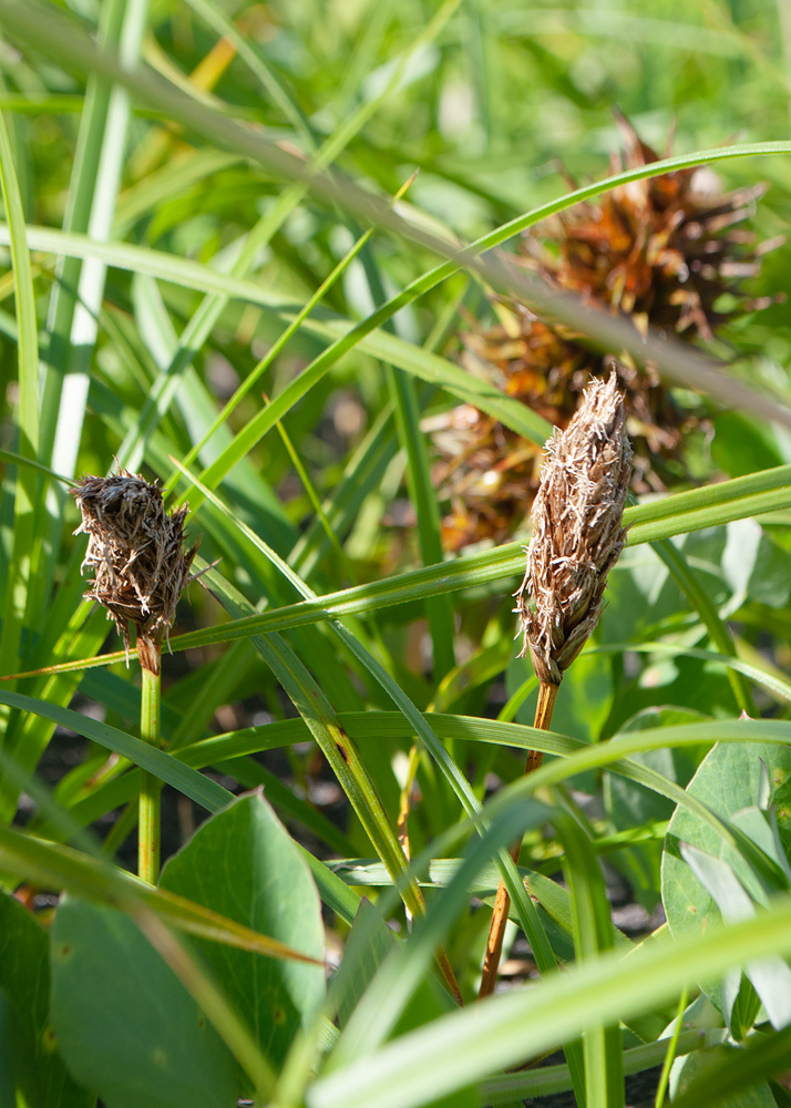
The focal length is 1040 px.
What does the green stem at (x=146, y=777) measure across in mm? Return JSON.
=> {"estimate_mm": 3}
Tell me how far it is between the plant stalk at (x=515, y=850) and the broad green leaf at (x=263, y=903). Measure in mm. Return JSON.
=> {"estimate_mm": 40}
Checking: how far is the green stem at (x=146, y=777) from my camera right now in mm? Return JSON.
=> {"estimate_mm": 157}
